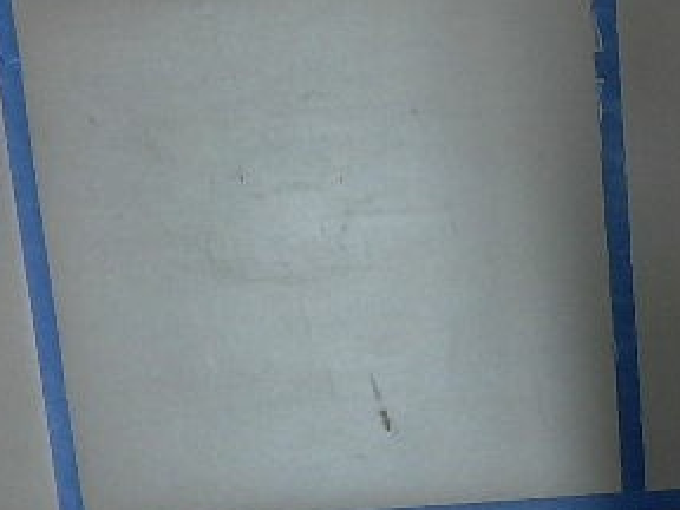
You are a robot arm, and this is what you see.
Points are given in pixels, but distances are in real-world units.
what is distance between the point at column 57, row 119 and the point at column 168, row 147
0.046 m.

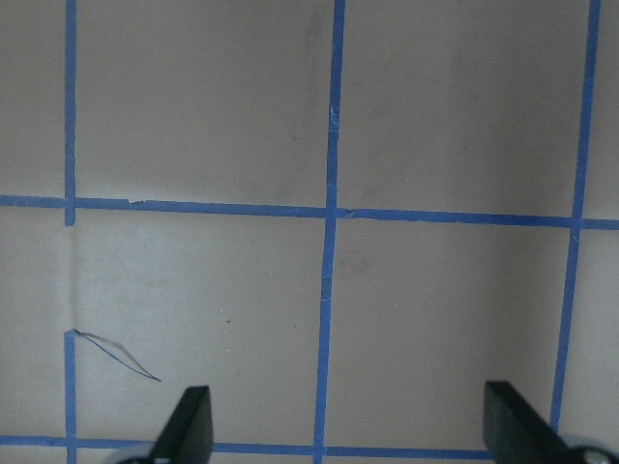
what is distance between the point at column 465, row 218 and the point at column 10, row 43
0.453 m.

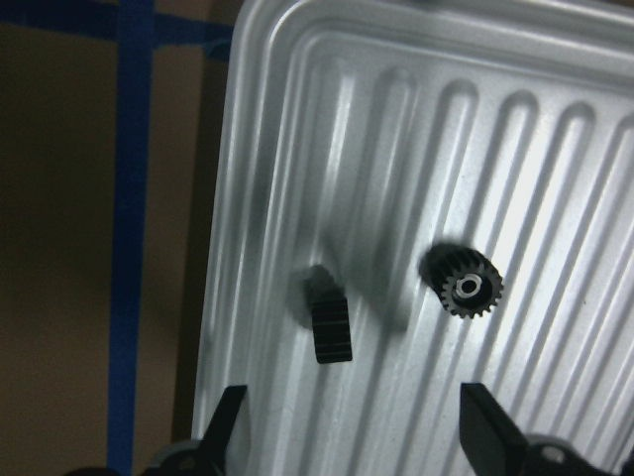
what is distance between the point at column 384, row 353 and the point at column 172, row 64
0.121 m.

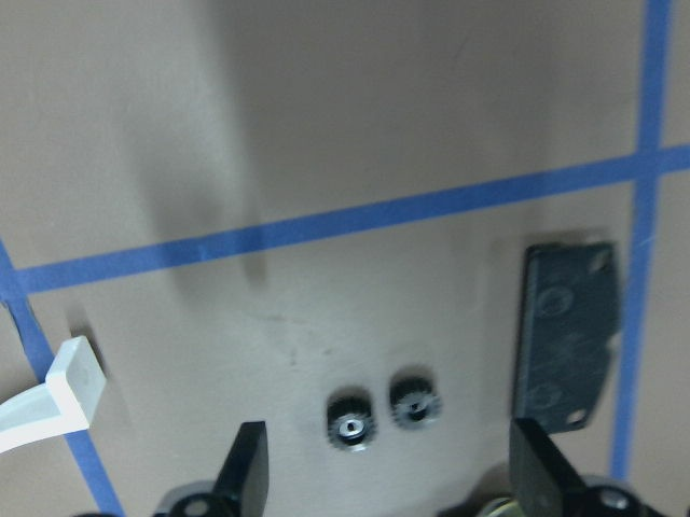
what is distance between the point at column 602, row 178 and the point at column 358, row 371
0.124 m.

